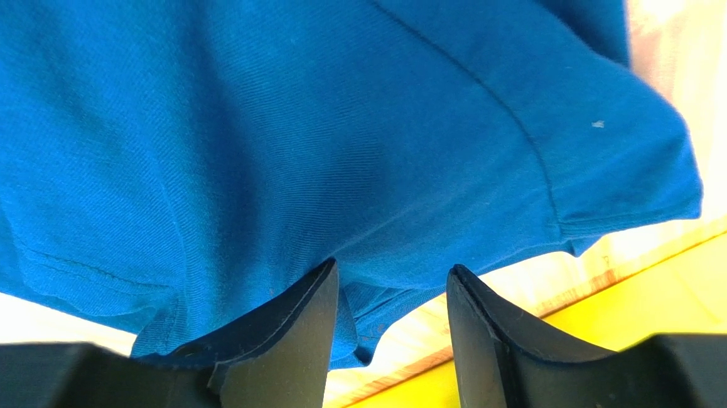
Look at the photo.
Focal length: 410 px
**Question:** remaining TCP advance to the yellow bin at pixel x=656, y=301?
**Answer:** around 0.042m

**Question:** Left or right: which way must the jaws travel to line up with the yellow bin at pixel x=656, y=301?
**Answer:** right

